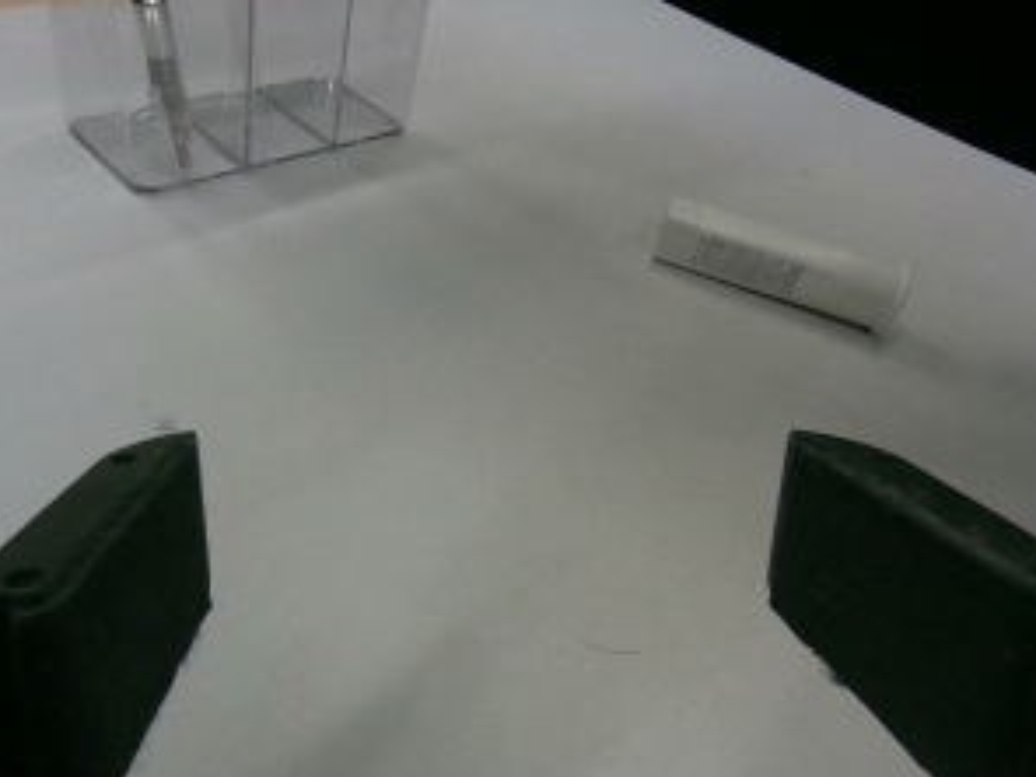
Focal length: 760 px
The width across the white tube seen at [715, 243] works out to 2 cm.
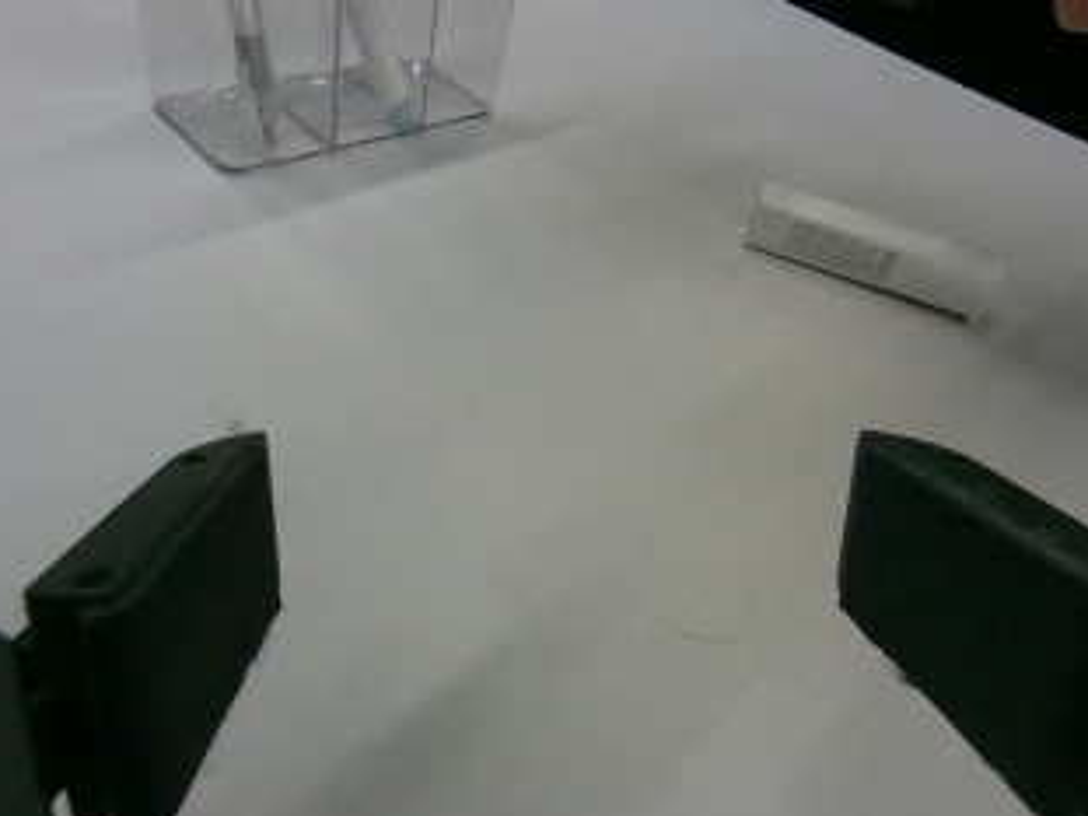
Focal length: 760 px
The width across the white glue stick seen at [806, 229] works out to 2 cm.
